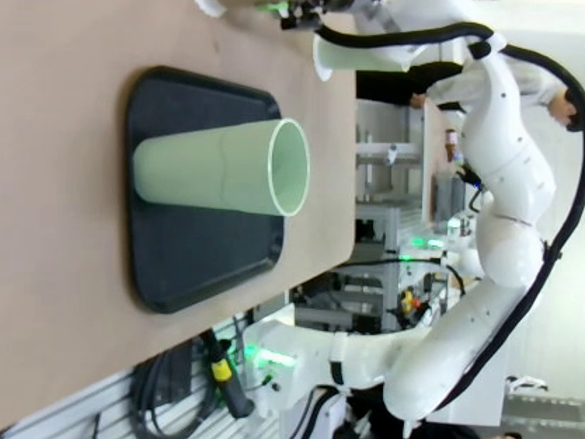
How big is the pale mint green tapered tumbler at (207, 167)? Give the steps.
Physical size ≈ 17.1 cm
Edge pixels: (133, 167), (309, 167)
Size in pixels = 309 - 133 = 176 px
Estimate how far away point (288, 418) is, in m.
1.27
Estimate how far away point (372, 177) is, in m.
3.92
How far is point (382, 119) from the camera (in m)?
4.07
